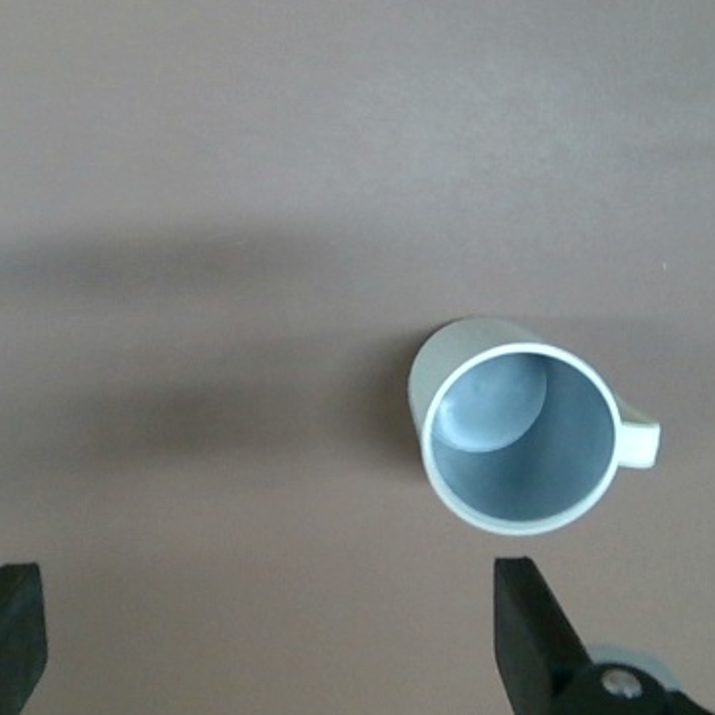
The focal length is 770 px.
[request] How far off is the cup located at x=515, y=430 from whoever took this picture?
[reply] 398 millimeters
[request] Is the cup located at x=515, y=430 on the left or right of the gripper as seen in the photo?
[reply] right
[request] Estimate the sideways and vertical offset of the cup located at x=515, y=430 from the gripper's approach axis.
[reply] right 114 millimeters / down 39 millimeters
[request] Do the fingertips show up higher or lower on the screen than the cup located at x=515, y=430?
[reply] lower
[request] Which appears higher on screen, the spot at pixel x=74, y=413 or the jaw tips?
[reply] the spot at pixel x=74, y=413
